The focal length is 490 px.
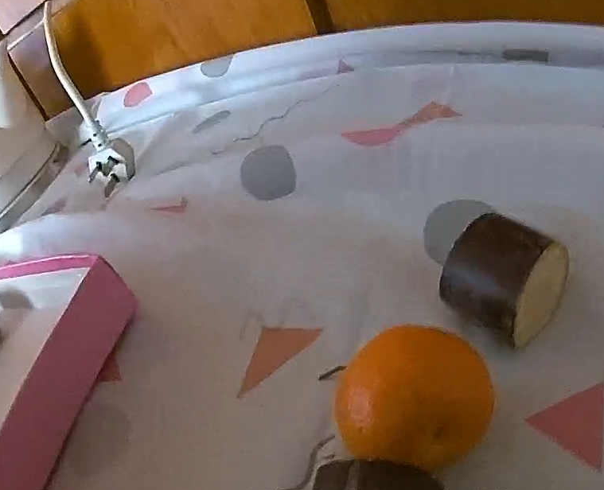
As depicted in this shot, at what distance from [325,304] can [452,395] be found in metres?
0.079

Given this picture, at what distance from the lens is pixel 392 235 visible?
191mm

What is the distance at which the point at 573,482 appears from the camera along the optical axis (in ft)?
0.334

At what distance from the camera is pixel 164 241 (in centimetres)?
24.5

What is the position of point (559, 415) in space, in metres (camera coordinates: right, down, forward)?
(0.072, 0.045, 0.117)

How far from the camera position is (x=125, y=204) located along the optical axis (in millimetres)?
277

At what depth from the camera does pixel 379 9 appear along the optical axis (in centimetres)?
32.4

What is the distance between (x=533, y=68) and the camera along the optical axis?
25.4 cm

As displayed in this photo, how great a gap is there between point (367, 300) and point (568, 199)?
0.089 metres

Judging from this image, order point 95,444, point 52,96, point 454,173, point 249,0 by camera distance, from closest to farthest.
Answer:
point 95,444 < point 454,173 < point 249,0 < point 52,96

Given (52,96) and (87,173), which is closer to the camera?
(87,173)

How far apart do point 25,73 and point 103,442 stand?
0.499 m

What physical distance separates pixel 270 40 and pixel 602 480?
37.3 centimetres

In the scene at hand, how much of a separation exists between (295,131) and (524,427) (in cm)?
21.0

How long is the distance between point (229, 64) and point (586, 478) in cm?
34.9

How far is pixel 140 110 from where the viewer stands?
0.408m

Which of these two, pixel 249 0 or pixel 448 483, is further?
pixel 249 0

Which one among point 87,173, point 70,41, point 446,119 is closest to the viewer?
point 446,119

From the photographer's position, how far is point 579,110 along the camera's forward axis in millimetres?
218

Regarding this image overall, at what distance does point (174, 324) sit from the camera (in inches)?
7.81

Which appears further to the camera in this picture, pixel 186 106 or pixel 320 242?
pixel 186 106

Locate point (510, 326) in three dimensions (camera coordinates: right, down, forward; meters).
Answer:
(0.057, 0.021, 0.125)

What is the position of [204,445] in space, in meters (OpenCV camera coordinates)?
(-0.034, 0.064, 0.150)
